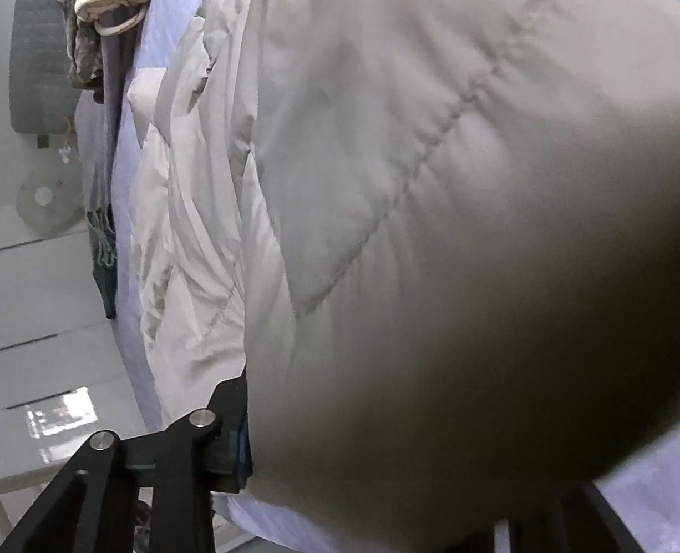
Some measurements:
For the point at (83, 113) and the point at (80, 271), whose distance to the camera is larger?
the point at (80, 271)
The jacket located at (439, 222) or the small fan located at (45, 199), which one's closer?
the jacket
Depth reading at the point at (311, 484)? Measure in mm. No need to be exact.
approx. 74 millimeters
